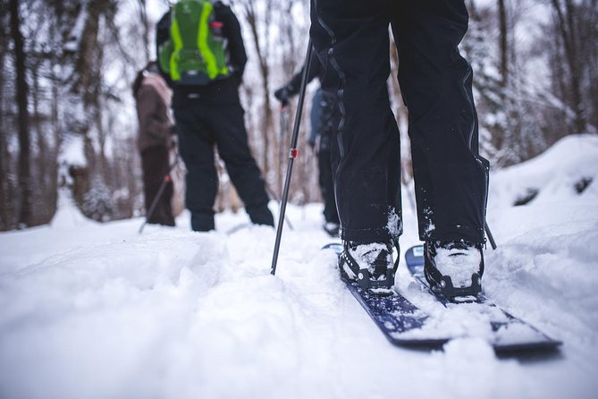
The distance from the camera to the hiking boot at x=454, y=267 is 1.089 m.
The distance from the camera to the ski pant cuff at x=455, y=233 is 1.103 m.
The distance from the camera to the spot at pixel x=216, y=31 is 2.264 m.
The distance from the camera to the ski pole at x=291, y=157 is 1.531 m.
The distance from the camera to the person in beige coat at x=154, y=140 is 3.345 m.
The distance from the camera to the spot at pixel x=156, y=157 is 3.439 m.
